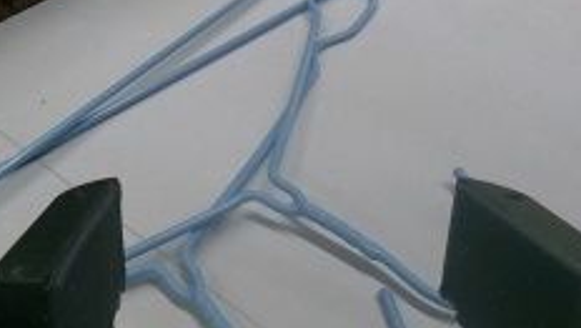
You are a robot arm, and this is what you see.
> Is the spot at pixel (381, 304) in front of the spot at pixel (391, 98), as seen from the camera? (yes/no)
yes
> Find the real distance, not the image one, between the spot at pixel (56, 31) and the spot at pixel (38, 264). (Unit: mm) Roughly is fine.
~287 millimeters
> Which one is more in the foreground, the spot at pixel (38, 264) or the spot at pixel (56, 31)?
the spot at pixel (38, 264)
> Please report the distance between the lens and the spot at pixel (492, 324). (Unit: mm) Roughly is fine.
~90 millimeters
> Depth reading at the spot at pixel (562, 279)? (Unit: mm) Roughly is fine.
~75 millimeters
> Find the distance between the spot at pixel (492, 324) and the spot at pixel (487, 179). (Unit: mm) Roughly is fine.
~148 millimeters
> distance from the spot at pixel (381, 304) to the spot at pixel (562, 279)? (Unit: mm) Roughly is fine.
~119 millimeters
